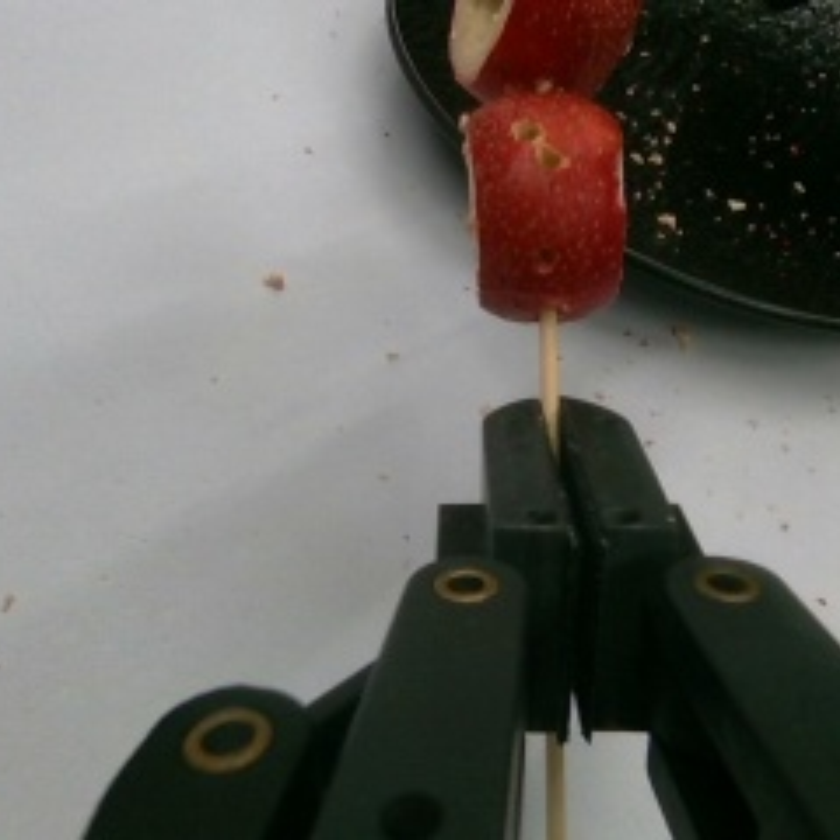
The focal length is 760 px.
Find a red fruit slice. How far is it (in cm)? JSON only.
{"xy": [544, 138], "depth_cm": 9.0}
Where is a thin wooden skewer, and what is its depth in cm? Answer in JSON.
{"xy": [547, 316], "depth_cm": 9.9}
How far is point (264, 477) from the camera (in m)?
0.144
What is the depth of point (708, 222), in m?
0.196
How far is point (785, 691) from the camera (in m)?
0.057
